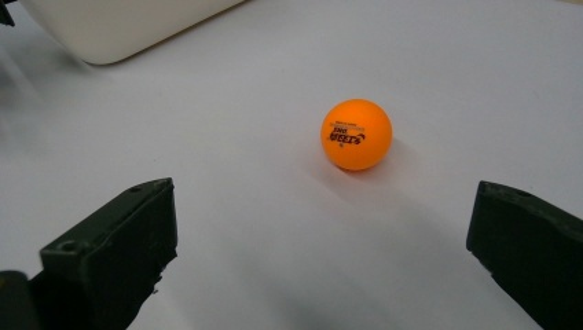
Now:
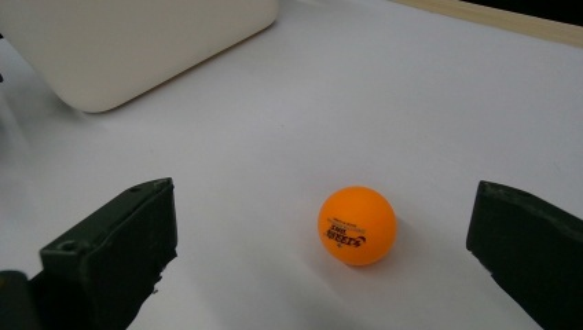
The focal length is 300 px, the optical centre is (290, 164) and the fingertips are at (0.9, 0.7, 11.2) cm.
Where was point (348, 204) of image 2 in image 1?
[349, 110]
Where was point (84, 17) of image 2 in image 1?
out of view
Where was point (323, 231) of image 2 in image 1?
[326, 136]
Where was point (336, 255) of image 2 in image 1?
[337, 158]
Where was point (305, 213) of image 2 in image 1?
[307, 133]
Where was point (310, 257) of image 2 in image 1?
[312, 169]
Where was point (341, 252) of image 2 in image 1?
[343, 153]
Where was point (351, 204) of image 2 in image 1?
[351, 110]
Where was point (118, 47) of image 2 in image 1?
out of view
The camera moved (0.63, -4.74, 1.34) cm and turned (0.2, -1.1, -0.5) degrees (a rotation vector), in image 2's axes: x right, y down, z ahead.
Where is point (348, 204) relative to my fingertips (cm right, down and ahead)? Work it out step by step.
In image 1: (349, 110)
Lens distortion: small
With the camera's turn undone = (349, 110) rotated by (-0.2, 1.1, 0.5) degrees = (355, 111)
Disparity in y = 111 − 204 = -93 px
Pixels from centre = 111 − 164 = -53 px
Depth = (focal length × move down − pixels from centre × move ahead) ÷ disparity = (300 × (-4.74) − (-53) × 1.34) ÷ (-93) = (-1422 − (-71.02)) ÷ (-93) = -1350.98 ÷ (-93) = 14.5 cm
Right of the camera = (x − centre x) × depth ÷ focal length = (348 − 290) × 14.5 ÷ 300 = 2.8 cm
Down from the camera = (y − centre y) × depth ÷ focal length = (204 − 164) × 14.5 ÷ 300 = 1.9 cm
From the fingertips = (right, down, depth) − fingertips = (2.8, 1.9, 14.5) − (0.9, 0.7, 11.2) = (1.9, 1.2, 3.3) cm
Is that point where the fingertips would close? no
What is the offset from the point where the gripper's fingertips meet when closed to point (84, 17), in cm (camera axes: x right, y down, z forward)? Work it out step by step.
In image 1: out of view, so can't triangulate
Depth ≈ 21.5 cm
Right of the camera ≈ -15.0 cm
Down from the camera ≈ -10.7 cm
From the fingertips = (right, down, depth) − fingertips = (-15.0, -10.7, 21.5) − (0.9, 0.7, 11.2) = (-15.9, -11.4, 10.3) cm
Is that point where the fingertips would close? no
